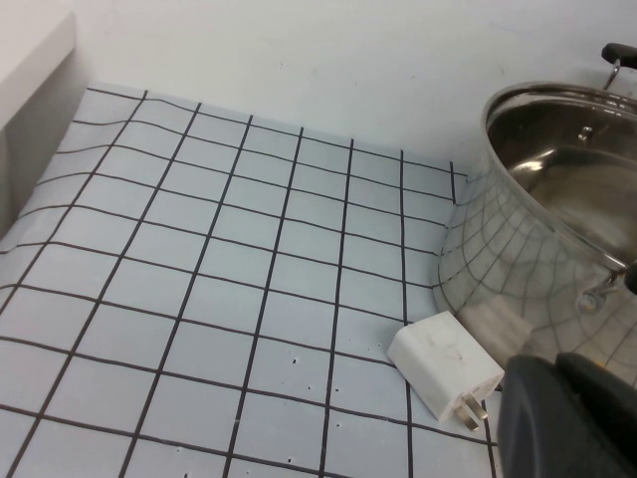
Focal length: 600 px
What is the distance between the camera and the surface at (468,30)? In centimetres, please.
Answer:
52.1
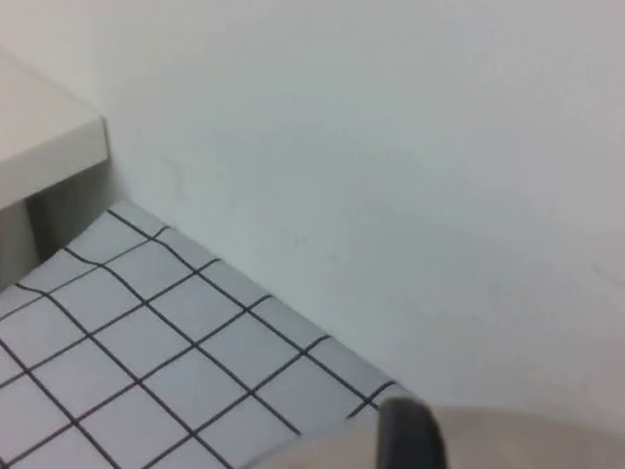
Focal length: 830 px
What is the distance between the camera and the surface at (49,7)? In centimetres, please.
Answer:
50.0
